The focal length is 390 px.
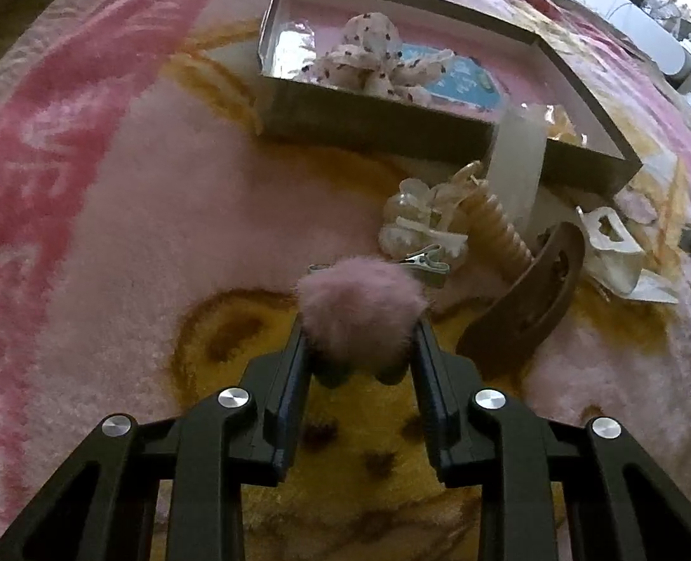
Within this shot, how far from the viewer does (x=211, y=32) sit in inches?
9.98

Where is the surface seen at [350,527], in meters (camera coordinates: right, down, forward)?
(0.001, 0.087, 0.117)

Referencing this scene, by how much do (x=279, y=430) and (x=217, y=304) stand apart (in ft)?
0.281

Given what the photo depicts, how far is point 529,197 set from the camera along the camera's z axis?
0.664ft

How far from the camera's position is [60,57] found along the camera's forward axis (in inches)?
7.97

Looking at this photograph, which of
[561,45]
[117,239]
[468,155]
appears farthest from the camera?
[561,45]

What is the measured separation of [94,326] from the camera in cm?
13.1

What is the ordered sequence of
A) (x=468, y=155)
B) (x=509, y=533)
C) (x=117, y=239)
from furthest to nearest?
(x=468, y=155) > (x=117, y=239) > (x=509, y=533)

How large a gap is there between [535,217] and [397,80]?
125mm

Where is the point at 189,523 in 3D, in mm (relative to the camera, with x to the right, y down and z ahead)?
(-23, 37, 47)

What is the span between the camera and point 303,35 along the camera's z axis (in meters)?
0.274

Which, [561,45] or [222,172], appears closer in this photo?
[222,172]

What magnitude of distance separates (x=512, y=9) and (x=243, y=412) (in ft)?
2.269

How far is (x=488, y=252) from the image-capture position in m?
0.183

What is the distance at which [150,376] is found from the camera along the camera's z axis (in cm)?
12.8

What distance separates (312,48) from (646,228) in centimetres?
32.2

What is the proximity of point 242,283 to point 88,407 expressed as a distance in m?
0.081

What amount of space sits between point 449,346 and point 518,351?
0.031 m

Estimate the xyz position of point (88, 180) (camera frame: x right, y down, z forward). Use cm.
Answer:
(-13.0, -4.6, 16.1)

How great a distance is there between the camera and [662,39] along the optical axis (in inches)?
42.83

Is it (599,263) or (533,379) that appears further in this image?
(599,263)

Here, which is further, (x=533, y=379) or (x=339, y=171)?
(x=339, y=171)

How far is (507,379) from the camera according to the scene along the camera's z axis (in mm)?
158
